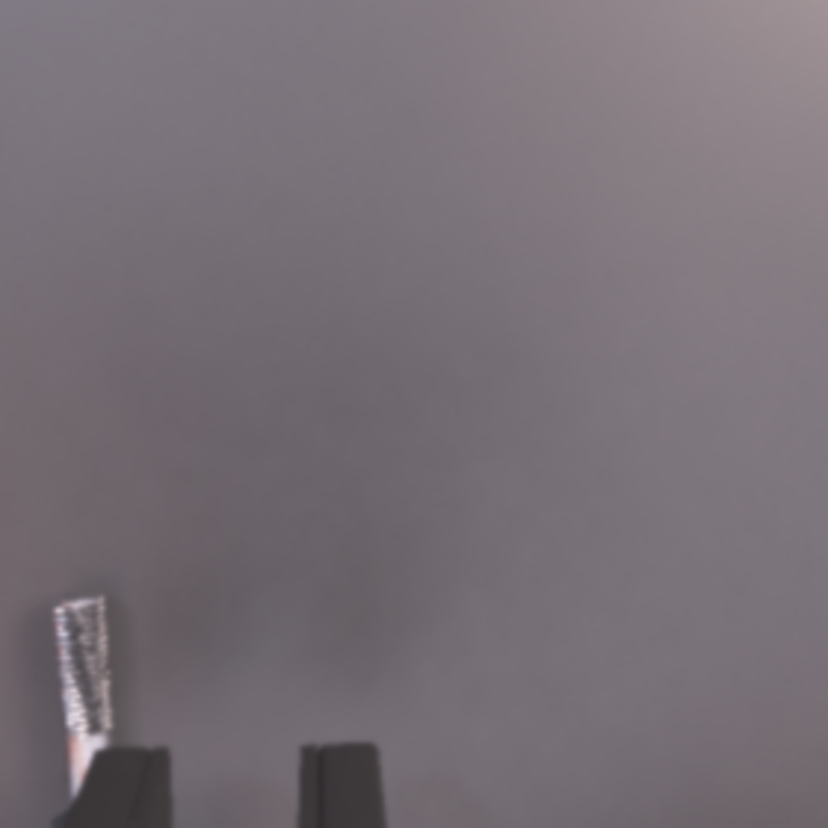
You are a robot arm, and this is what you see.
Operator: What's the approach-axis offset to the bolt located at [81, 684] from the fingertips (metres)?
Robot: 0.013 metres
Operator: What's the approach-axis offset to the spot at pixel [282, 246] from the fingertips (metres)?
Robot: 0.021 metres
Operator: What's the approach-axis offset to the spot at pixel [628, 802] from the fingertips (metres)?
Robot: 0.018 metres
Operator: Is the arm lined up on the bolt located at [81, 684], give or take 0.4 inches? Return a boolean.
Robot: false
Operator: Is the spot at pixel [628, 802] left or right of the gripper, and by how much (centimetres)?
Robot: 4.8 centimetres to the right
